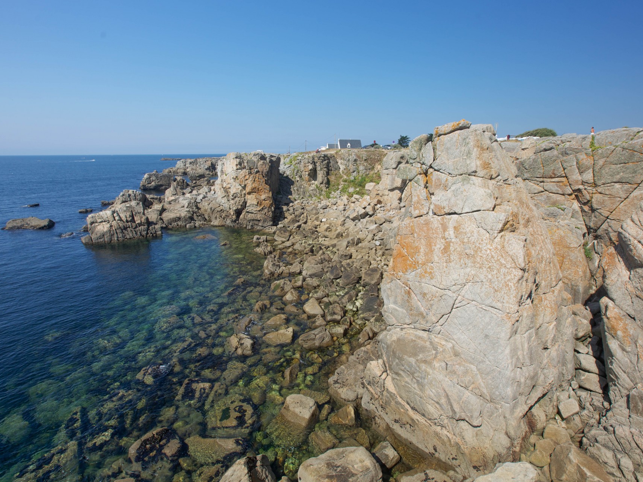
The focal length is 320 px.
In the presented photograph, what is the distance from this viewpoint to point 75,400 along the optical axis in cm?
1456

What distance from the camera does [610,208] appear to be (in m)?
11.6

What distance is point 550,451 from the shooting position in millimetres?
9149

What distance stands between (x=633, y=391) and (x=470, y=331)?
427 cm

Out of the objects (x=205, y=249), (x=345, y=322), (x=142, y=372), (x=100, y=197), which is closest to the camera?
(x=142, y=372)

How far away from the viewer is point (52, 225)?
48873 mm

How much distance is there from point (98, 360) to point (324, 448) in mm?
13311

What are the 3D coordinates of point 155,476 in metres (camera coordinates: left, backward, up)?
(5.57, -10.90, -7.91)

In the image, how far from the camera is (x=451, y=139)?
9651 millimetres

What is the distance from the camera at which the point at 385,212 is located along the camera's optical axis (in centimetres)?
3199

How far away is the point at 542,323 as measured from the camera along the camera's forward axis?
31.1 ft

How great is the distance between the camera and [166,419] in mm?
13169

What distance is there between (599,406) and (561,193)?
7.85 metres

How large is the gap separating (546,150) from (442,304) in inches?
356

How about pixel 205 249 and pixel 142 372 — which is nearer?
pixel 142 372

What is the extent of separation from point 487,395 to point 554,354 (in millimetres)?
2660

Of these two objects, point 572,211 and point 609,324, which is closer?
point 609,324

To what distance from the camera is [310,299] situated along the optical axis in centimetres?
2158

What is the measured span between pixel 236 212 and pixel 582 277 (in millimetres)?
40584

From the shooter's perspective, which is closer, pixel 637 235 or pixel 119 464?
pixel 637 235

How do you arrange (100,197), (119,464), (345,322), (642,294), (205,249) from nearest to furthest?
1. (642,294)
2. (119,464)
3. (345,322)
4. (205,249)
5. (100,197)

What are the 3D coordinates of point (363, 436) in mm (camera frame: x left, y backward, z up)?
(-1517, -11533, -7052)

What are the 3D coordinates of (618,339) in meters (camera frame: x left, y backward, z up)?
(-8.41, -8.91, -2.80)
